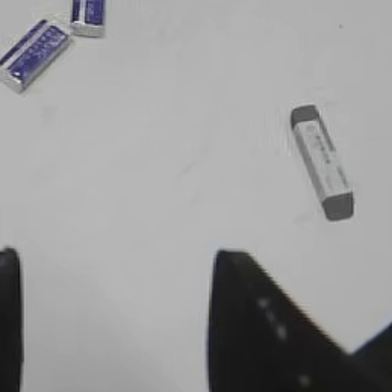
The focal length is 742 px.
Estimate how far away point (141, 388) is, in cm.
34.5
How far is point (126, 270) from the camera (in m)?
0.373
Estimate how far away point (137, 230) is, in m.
0.384
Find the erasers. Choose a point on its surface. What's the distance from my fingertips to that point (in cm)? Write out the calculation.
Where the fingertips would meet: at (115, 322), depth ≈ 12.0 cm
Erasers: at (34, 53), depth ≈ 42.2 cm
Ahead = object depth - fingertip depth = 42.2 - 12.0 = 30.2 cm
Right of the fingertips ≈ -4.0 cm
Down from the fingertips ≈ -6.3 cm
Distance = sqrt(ahead^2 + right^2 + down^2) = sqrt(30.2^2 + (-4.0)^2 + (-6.3)^2) = 31.1 cm
